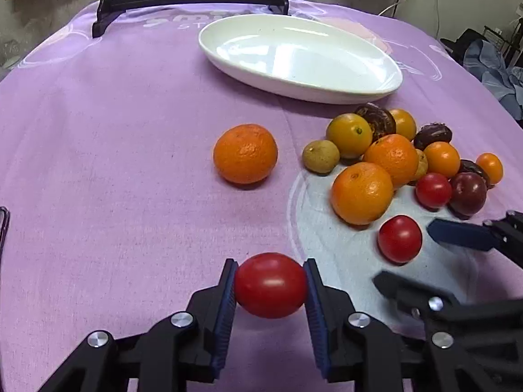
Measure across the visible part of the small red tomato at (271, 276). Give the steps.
True size ≈ 2.8 cm
Edge pixels: (271, 252), (271, 319)
Size in pixels = 319 - 252 = 67 px
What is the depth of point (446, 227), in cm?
17.5
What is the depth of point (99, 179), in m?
0.179
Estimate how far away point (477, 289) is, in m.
0.164
